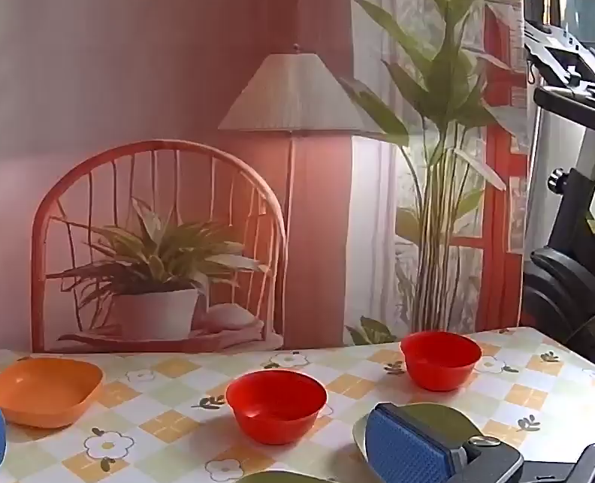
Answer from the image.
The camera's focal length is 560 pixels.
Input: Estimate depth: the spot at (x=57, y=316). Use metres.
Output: 0.842 m
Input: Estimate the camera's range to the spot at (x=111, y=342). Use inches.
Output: 34.9 in
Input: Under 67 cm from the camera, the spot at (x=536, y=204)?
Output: No
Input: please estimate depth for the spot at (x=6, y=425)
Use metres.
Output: 0.601 m
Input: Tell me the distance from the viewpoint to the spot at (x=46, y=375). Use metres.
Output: 0.701 m
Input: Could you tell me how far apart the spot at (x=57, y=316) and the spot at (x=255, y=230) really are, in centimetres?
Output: 35.1 cm
